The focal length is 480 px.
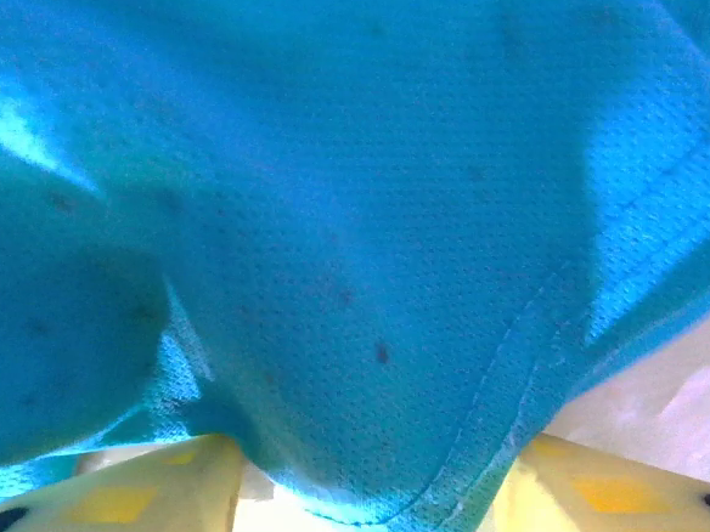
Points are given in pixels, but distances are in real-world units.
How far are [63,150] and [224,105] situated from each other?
0.025 metres

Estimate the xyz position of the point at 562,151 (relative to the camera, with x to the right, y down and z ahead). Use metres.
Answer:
(0.037, -0.020, 0.084)

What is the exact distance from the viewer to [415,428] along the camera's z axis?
0.083m

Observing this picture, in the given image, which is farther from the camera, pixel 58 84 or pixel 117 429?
pixel 117 429

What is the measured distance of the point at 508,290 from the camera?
8.6 cm

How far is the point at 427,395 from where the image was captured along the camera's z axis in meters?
0.084

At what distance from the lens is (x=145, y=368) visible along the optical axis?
8.7 cm

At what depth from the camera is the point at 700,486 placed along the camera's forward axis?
0.066m

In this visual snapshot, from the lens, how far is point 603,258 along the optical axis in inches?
3.38

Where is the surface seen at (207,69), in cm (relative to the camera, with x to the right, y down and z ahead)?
(-2.4, -3.2, 7.6)

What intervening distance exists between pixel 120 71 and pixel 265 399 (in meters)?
0.058

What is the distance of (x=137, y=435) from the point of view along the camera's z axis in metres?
0.091

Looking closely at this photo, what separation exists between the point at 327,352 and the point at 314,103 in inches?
1.63

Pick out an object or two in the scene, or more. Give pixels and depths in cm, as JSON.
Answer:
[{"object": "teal shirt", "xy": [364, 279], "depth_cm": 8.1}]

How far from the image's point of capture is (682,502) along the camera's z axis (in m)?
0.062

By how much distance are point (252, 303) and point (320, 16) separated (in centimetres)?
4.8
